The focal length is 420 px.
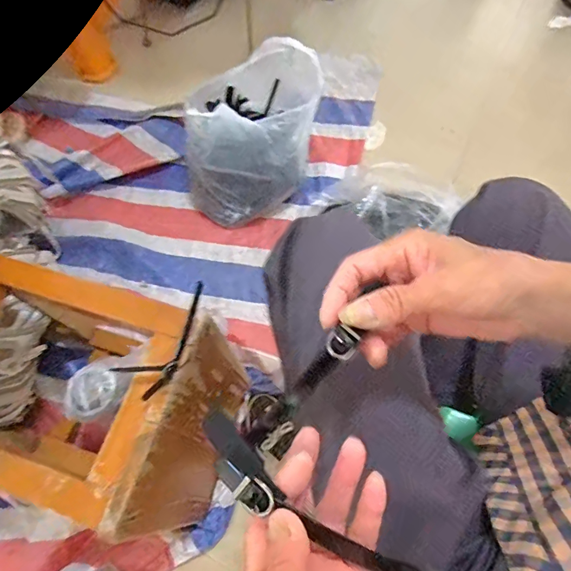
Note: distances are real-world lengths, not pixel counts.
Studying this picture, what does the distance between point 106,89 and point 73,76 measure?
11.7 cm

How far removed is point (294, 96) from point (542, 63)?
0.69 meters

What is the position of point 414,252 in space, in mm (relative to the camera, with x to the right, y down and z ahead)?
(78, -20, 255)

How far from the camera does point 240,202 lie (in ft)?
2.69

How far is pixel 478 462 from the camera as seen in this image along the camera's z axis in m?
0.36

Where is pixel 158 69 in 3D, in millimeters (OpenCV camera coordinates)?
(-346, -589, 1148)

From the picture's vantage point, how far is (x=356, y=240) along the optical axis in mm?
380

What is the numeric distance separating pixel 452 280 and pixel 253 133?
1.932 ft

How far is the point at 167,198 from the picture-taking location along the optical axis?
90.3 centimetres

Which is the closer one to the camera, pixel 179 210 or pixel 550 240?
pixel 550 240

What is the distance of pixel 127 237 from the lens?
0.86 meters

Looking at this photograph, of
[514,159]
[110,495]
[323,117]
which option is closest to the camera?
[110,495]

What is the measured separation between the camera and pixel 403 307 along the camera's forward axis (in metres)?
0.24

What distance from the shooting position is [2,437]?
2.043ft

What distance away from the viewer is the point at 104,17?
1069mm

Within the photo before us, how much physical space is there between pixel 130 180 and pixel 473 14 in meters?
0.99

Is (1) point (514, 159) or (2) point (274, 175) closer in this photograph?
(2) point (274, 175)

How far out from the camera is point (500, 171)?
111.8 centimetres

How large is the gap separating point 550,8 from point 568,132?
351 millimetres

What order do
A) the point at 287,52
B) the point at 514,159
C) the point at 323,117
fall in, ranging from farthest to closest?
the point at 514,159, the point at 323,117, the point at 287,52

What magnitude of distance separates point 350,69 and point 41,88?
2.527ft

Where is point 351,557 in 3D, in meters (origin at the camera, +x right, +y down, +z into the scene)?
(0.035, 0.145, 0.224)

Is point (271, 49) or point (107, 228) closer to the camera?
point (271, 49)
